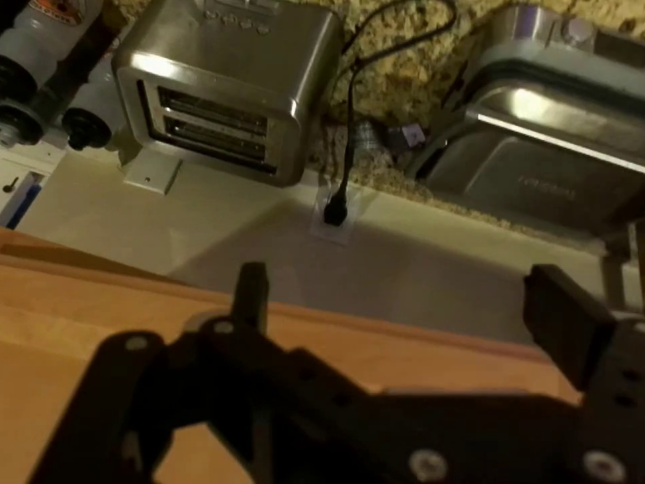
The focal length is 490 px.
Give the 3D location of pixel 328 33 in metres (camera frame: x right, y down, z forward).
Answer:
(0.008, -0.280, 0.665)

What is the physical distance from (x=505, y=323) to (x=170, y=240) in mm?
527

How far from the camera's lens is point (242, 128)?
649 mm

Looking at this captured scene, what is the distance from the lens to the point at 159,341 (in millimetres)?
110

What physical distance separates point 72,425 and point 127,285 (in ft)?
0.966

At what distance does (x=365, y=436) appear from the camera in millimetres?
74

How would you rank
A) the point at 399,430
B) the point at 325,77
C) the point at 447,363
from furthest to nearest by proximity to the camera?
the point at 325,77
the point at 447,363
the point at 399,430

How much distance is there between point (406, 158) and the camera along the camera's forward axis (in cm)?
81.1

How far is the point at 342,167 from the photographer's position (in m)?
0.818

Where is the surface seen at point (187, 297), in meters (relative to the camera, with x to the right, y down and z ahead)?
(-0.102, 0.042, 0.367)

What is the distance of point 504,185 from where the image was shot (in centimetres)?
68.3

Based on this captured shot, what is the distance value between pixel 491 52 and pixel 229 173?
385 millimetres

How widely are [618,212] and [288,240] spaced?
460 mm

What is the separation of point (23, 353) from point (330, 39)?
0.530 metres

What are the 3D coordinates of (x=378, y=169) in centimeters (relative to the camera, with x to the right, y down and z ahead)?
(9.4, -12.4, 83.8)

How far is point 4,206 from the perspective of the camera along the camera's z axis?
76.6cm

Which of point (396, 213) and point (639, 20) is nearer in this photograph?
point (639, 20)

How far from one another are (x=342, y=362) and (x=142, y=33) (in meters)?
0.475

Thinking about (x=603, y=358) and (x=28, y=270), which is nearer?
(x=603, y=358)

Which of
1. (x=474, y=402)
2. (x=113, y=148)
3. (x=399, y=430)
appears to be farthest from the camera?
(x=113, y=148)

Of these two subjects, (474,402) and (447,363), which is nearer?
(474,402)

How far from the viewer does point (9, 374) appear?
1.091 feet

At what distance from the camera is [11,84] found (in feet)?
2.086
